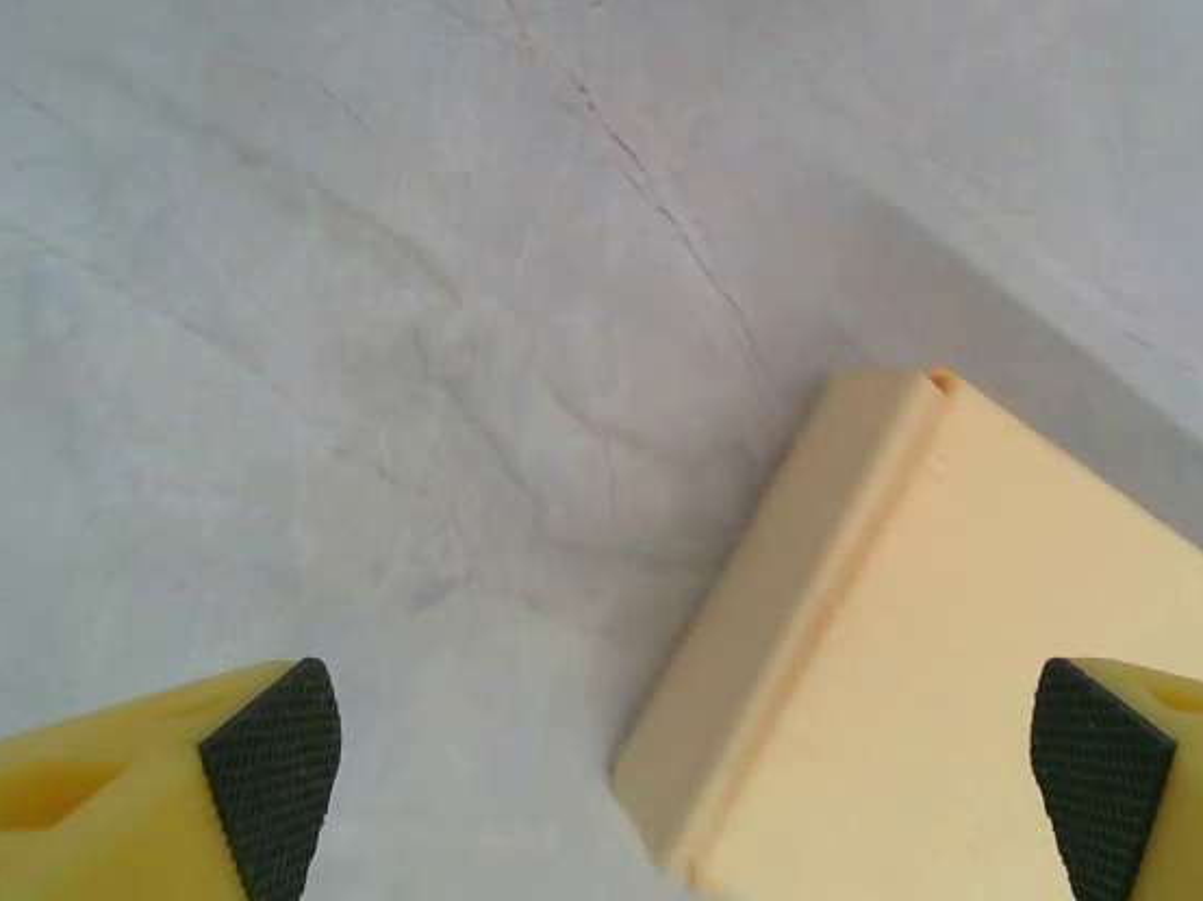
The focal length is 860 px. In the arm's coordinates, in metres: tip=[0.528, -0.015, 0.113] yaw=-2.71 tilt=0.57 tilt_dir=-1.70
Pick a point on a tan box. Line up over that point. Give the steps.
Tan box: at (826, 750)
Spot straight below the gripper: (541, 560)
Offset right in the picture ≈ 0.043 m
Offset up in the picture ≈ -0.030 m
Picture right, in the arm's axes = (cos(yaw), sin(yaw)) = (cos(-2.71), sin(-2.71)) = (-0.908, -0.418)
Picture up, in the arm's axes = (-sin(yaw), cos(yaw)) = (0.418, -0.908)
Move = offset right × picture right + offset up × picture up = 0.043 × (-0.908, -0.418) + (-0.030) × (0.418, -0.908) = (-0.052, 0.009) m
Target = tip + move = (0.528, -0.015) + (-0.052, 0.009) = (0.476, -0.006) m
Length of the move = √((-0.052)² + 0.009²) = 0.053 m
Lined up already (within 0.02 m)? 0.053 ≥ 0.02, so no
